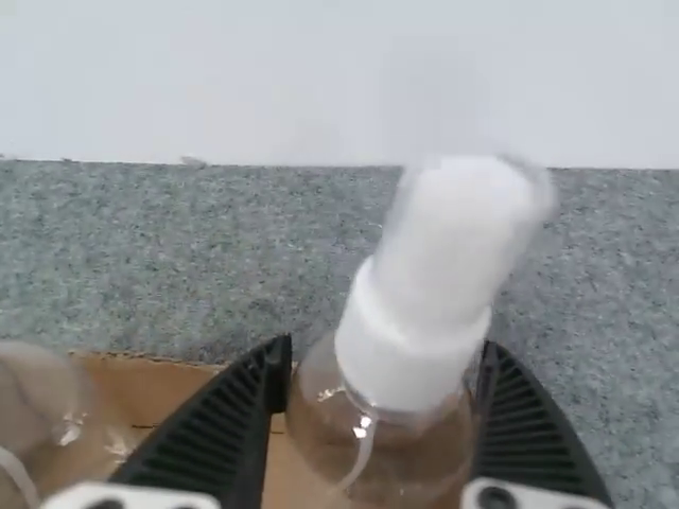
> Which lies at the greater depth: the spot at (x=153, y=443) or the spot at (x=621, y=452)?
spot at (x=621, y=452)
